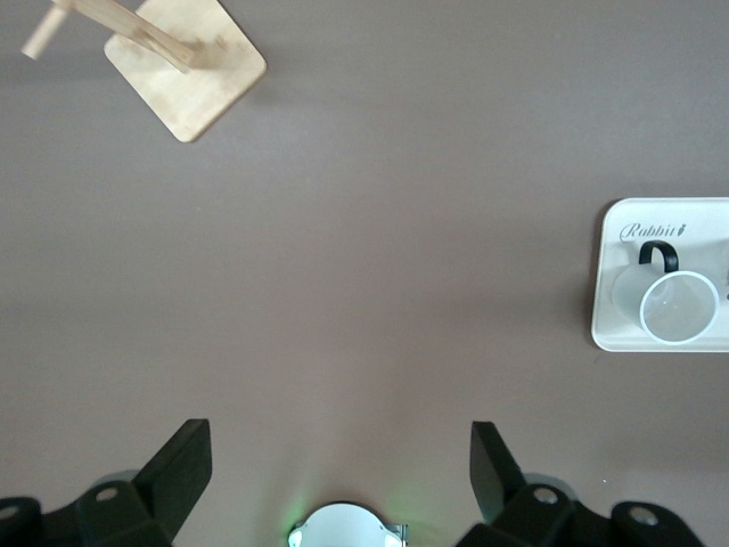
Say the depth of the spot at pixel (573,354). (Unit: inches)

26 in.

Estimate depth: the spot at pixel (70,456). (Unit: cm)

That's 73 cm.

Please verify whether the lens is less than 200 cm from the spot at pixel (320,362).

yes

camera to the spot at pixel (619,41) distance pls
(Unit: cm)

About 56 cm.

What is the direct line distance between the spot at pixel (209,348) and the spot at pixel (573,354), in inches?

They're about 22 in apart.

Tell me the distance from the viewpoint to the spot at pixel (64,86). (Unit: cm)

It's about 60 cm away.

